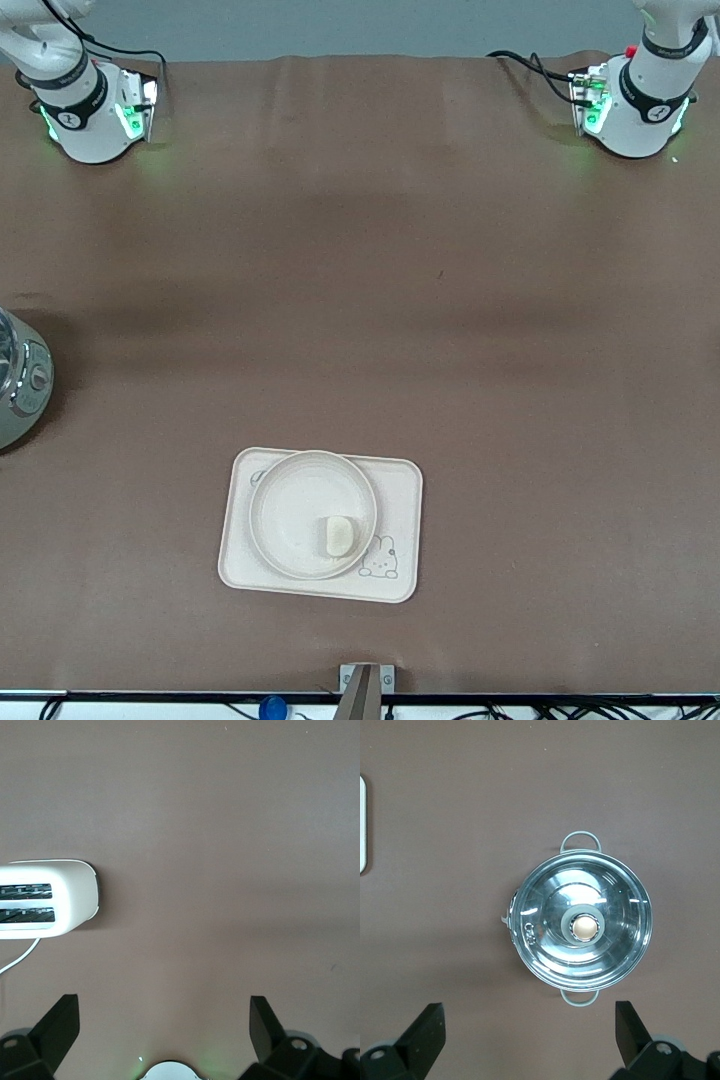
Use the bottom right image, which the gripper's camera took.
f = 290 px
depth of the pot at (579, 926)	447 mm
pixel (411, 996) vs pixel (437, 1015) nearer camera	pixel (437, 1015)
pixel (524, 734) distance from lens	605 mm
true distance the pot at (579, 926) to pixel (371, 1016)	528 mm
measured distance pixel (524, 734) to pixel (412, 1008)	638 mm
